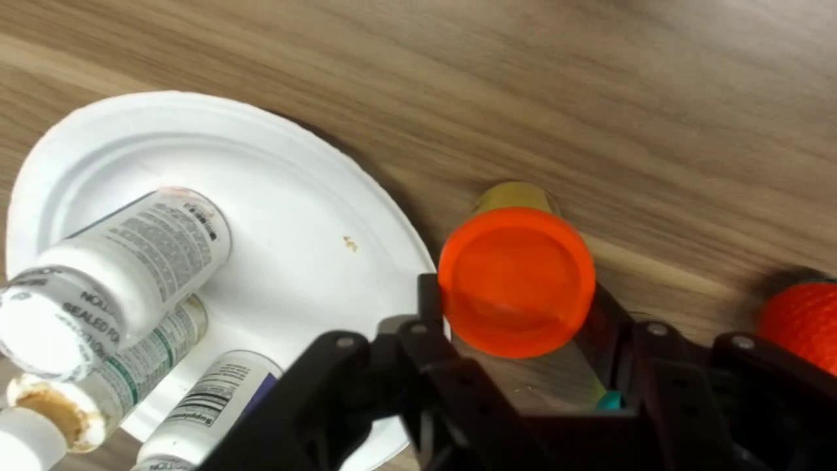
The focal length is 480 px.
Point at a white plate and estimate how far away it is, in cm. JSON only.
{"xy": [314, 261], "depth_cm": 22.9}
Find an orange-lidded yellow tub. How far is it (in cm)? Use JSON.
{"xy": [516, 277], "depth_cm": 15.7}
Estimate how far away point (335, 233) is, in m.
0.220
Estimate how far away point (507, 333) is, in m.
0.159
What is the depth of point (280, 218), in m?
0.221
